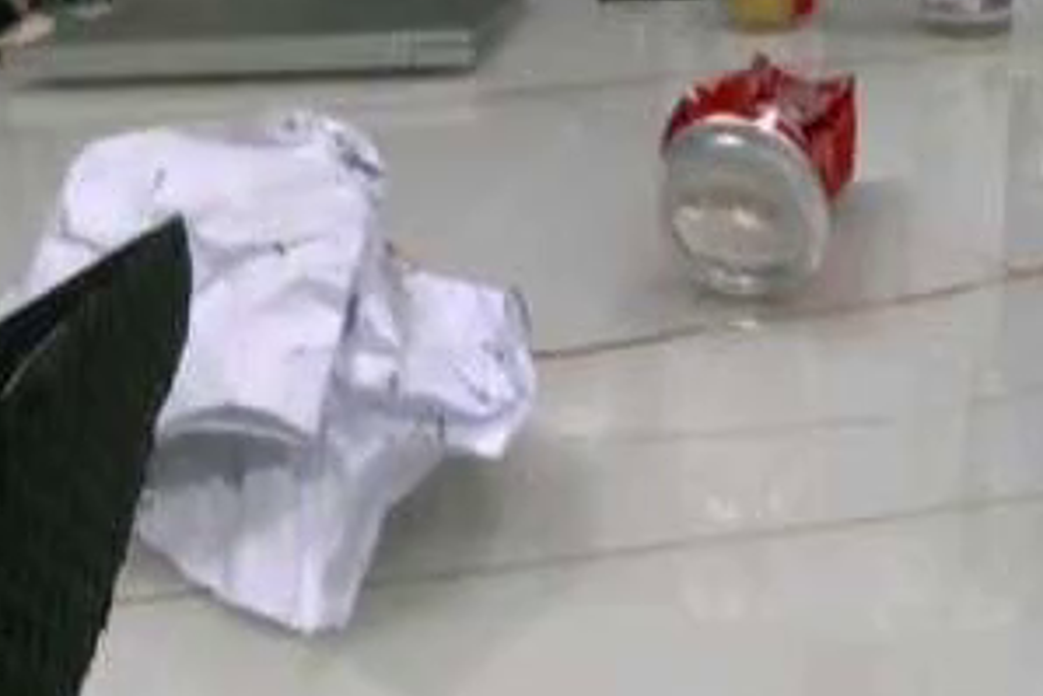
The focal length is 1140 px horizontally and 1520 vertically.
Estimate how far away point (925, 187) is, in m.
0.456
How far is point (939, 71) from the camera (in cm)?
60.1
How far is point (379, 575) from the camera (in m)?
0.272
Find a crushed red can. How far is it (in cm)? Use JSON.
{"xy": [757, 148], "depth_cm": 34.6}
